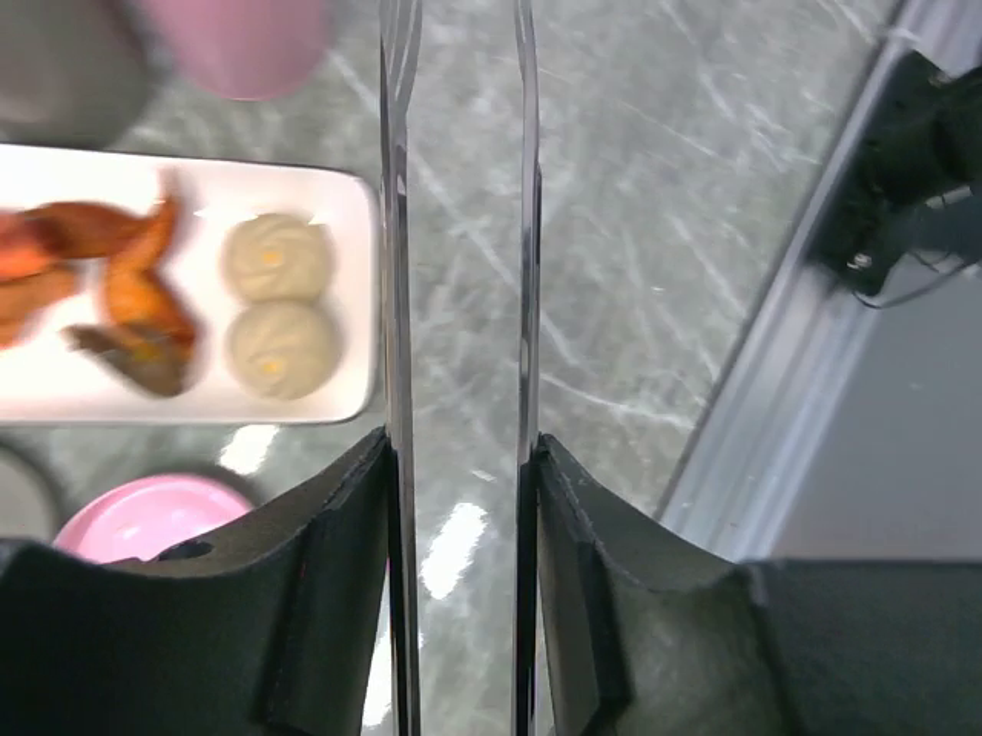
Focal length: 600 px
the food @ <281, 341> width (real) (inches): 2
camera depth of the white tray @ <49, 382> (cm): 34
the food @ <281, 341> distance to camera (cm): 32
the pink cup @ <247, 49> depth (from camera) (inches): 13
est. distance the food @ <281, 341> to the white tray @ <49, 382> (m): 0.14
